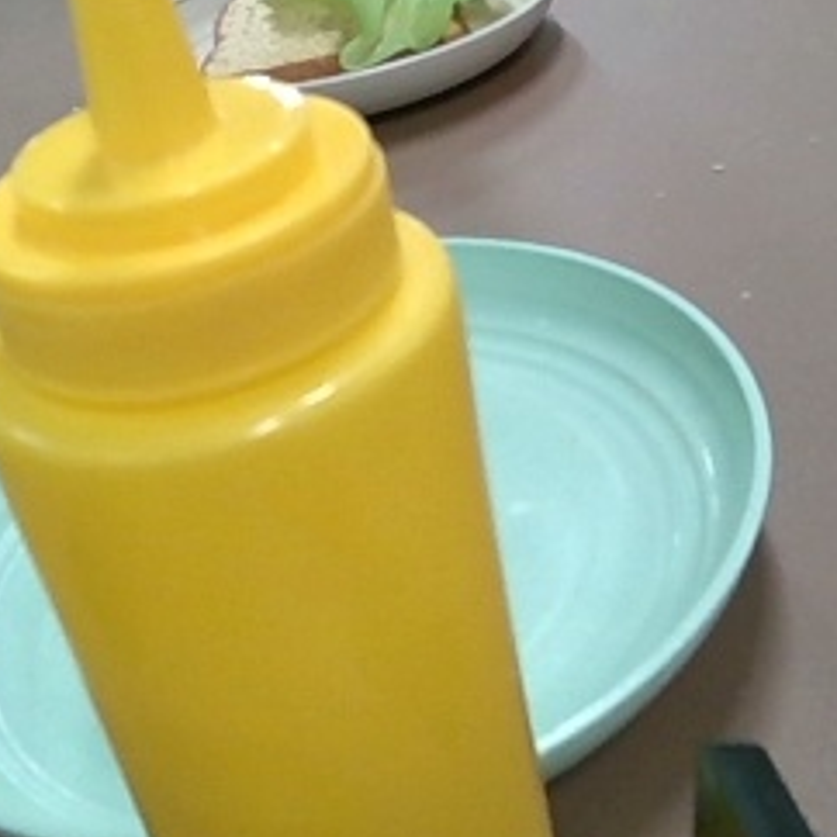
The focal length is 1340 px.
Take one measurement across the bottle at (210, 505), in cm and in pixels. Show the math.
Actual span ≈ 4.3 cm
Opposite edges: (42, 576), (473, 396)
Span in pixels = √((473 − 42)² + (576 − 396)²) = 467 px
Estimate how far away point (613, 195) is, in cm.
43.3
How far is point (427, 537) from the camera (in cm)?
12.4
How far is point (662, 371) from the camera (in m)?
0.316
